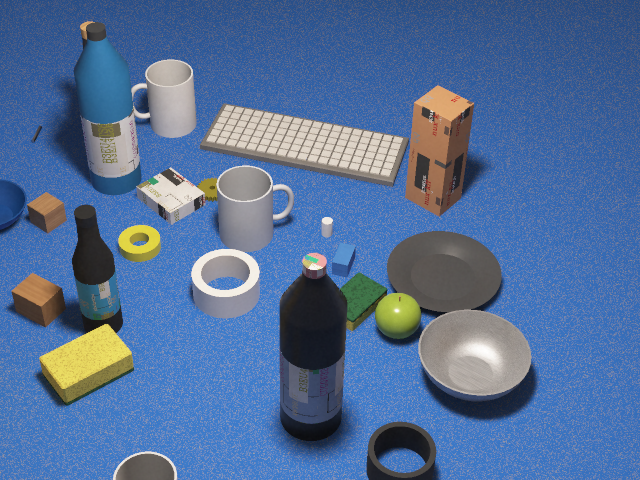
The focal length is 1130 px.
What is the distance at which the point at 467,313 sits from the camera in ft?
5.563

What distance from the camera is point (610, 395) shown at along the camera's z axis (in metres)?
1.650

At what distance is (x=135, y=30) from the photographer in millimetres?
2318

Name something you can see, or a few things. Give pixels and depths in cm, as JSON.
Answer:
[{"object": "bottle", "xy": [312, 352], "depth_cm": 145.0}, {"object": "keyboard", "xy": [306, 144], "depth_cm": 203.2}]

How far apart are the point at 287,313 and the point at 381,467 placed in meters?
0.250

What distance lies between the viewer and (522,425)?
5.274 feet

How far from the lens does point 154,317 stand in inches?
68.64

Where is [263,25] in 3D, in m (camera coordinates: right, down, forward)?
(-0.117, -0.445, 2.341)

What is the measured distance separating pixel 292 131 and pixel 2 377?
705mm

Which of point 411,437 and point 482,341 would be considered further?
point 482,341

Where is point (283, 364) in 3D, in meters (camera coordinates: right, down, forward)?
(-0.049, 0.166, 1.501)

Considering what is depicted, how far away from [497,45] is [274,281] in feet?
2.655

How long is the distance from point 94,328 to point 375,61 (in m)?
0.868

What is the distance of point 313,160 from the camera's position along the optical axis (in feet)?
6.561

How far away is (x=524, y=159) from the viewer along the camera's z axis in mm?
2041

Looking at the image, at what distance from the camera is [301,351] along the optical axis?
4.764 feet

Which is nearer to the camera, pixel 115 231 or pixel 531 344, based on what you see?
pixel 531 344

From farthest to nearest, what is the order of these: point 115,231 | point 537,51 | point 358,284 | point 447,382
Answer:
point 537,51, point 115,231, point 358,284, point 447,382
